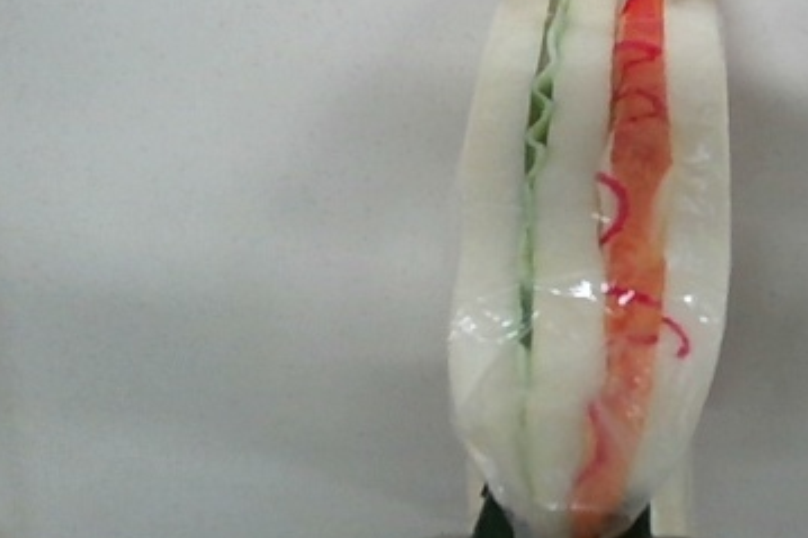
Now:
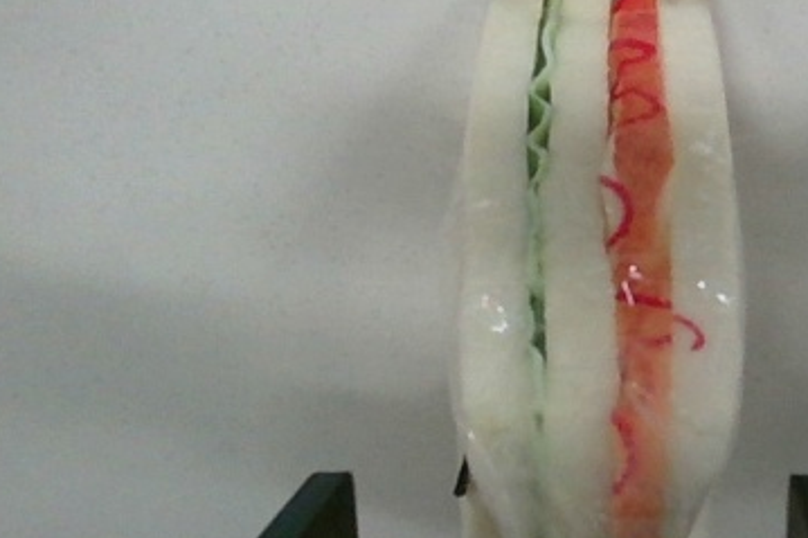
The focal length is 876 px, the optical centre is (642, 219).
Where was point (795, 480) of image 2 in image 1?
on the gripper
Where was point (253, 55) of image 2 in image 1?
[280, 23]
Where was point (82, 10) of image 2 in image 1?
out of view
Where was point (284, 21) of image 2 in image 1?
out of view
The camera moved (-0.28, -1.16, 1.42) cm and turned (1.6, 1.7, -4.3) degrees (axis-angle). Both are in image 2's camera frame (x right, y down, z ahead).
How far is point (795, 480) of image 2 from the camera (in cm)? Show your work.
In image 1: it moves with the camera, so can't triangulate
Estimated depth ≈ 14.6 cm
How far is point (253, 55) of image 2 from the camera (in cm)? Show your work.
In image 1: (280, 23)
Lens distortion: small
Without the rotation = (280, 23) rotated by (-1.6, -1.7, 4.3) degrees = (267, 19)
Disparity in y = 19 - 55 = -36 px
Pixels from centre = 19 - 219 = -200 px
Depth = (focal length × move down - pixels from centre × move ahead) / disparity = (876 × (-1.16) - (-200) × 1.42) / (-36) = (-1016.16 - (-284)) / (-36) = -732.16 / (-36) = 20.3 cm
